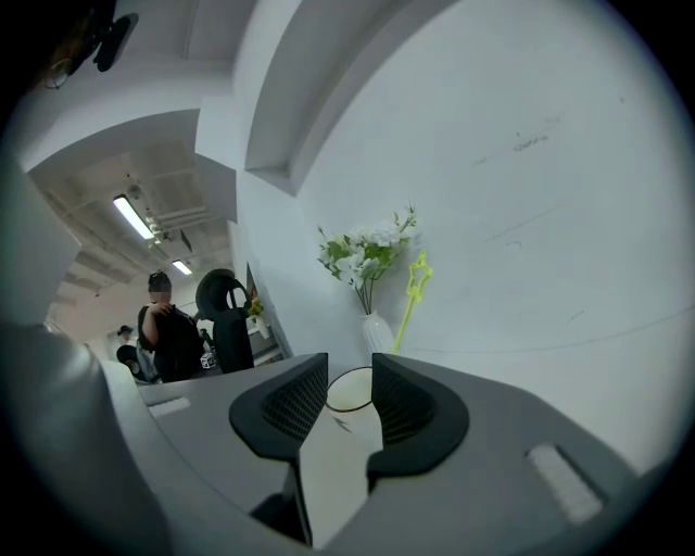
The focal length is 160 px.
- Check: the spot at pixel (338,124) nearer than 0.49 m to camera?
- yes
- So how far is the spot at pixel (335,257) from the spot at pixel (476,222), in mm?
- 216 mm
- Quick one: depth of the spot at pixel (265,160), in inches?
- 19.1 in
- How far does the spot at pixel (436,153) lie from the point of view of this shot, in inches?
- 7.8 in
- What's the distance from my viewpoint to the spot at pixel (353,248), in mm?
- 246 mm
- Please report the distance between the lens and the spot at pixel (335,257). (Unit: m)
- 0.256 m
